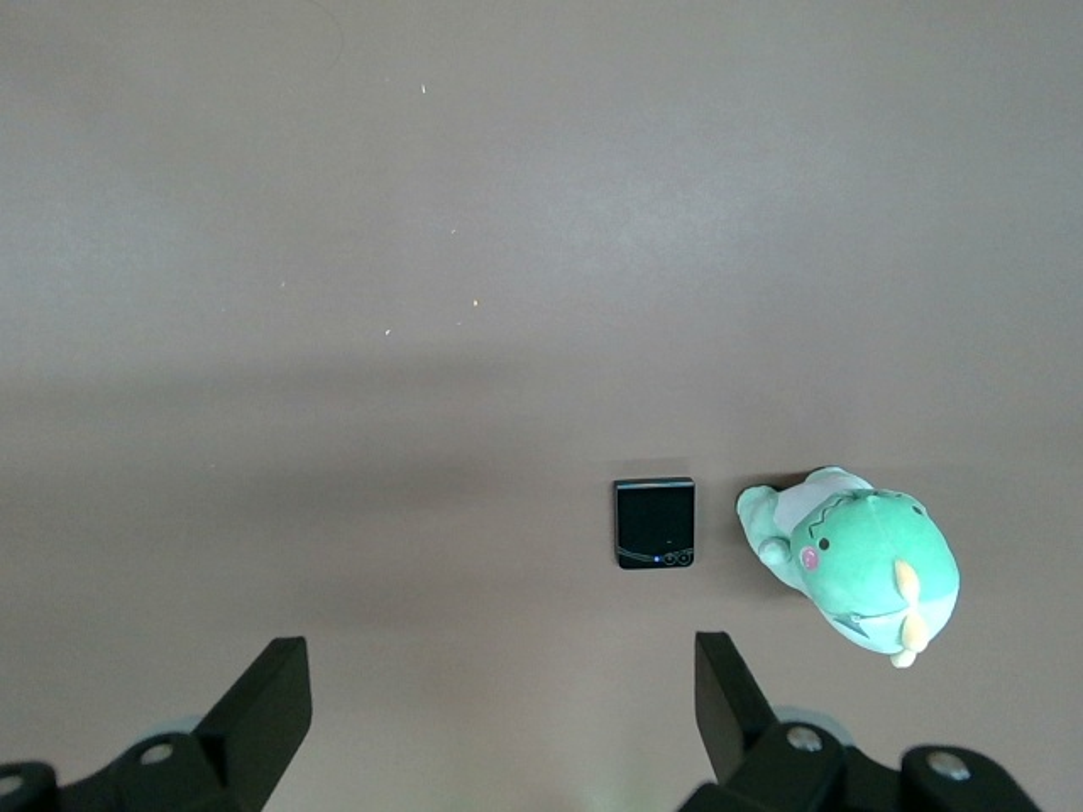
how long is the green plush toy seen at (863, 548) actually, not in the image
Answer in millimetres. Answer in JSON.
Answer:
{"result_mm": 154}
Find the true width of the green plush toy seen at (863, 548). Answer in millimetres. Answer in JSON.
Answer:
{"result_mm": 97}
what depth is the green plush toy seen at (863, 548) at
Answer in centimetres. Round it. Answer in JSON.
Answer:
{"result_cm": 43}
